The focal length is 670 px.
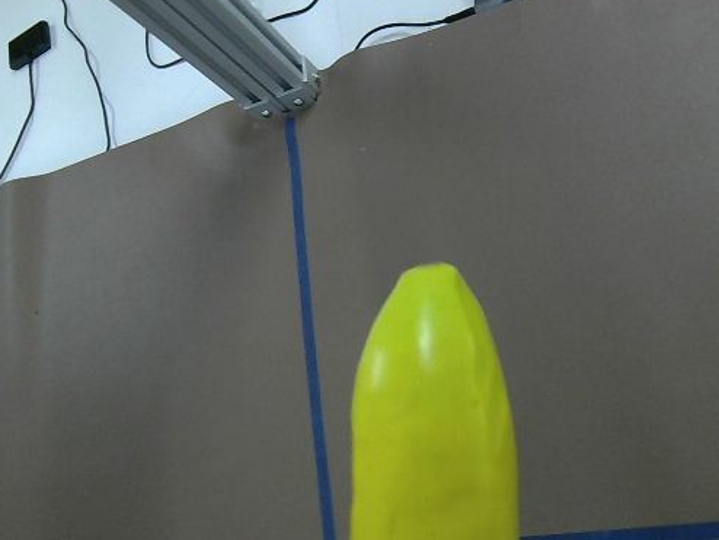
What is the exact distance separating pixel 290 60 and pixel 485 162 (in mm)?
184

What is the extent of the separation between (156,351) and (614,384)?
0.40 metres

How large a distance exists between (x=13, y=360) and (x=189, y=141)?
0.30 metres

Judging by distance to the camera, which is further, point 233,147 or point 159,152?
point 159,152

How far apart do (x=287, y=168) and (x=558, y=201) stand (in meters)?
0.24

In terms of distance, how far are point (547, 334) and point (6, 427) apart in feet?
1.81

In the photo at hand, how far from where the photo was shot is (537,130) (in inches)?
19.73

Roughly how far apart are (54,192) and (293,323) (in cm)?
36.2

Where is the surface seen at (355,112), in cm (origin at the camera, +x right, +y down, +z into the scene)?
(-0.3, -13.6, 58.2)

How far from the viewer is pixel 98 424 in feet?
2.08

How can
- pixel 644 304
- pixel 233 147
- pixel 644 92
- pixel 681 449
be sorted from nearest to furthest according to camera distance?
1. pixel 681 449
2. pixel 644 304
3. pixel 644 92
4. pixel 233 147

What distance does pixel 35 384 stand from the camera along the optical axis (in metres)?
0.68

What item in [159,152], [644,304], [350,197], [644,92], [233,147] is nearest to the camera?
[644,304]

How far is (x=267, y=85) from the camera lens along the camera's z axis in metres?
0.57

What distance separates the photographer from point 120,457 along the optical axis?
615 mm

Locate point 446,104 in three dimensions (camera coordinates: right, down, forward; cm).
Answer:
(7.0, -13.4, 54.3)

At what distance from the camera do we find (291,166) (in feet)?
1.95

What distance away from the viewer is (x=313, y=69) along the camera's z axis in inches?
23.29

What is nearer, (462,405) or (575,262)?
(462,405)

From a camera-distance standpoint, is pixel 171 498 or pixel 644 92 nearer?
pixel 644 92

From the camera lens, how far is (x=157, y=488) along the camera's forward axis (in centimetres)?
59.0

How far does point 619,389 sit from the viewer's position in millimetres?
437

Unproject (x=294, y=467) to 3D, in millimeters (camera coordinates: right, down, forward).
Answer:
(-51, 157, 530)
